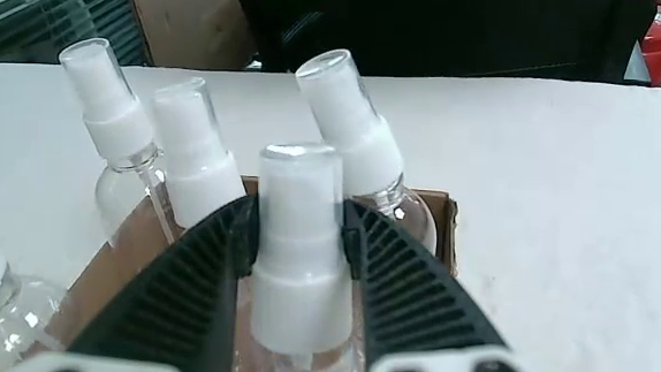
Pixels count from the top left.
**Question:** What's the distance to the cap at (115, 119) from the camera position? No need to be exact.
**Answer:** about 19 cm

**Question:** In this image, is the cap at (115, 119) narrower than 3 cm? True or false?
**Answer:** true

**Question:** How far does the camera sit from the white-topped bottle at (129, 191)? No need to be exact.
**Answer:** about 21 cm

